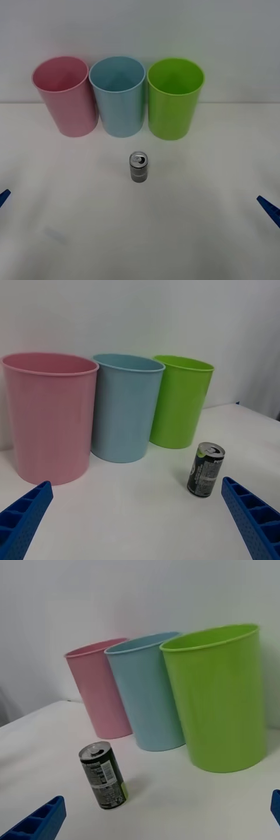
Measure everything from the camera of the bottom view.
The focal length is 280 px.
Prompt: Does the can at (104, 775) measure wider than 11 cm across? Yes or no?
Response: No.

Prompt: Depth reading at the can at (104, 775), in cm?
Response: I'd say 43.3 cm.

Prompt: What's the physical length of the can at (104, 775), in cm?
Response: Estimated 11.2 cm.

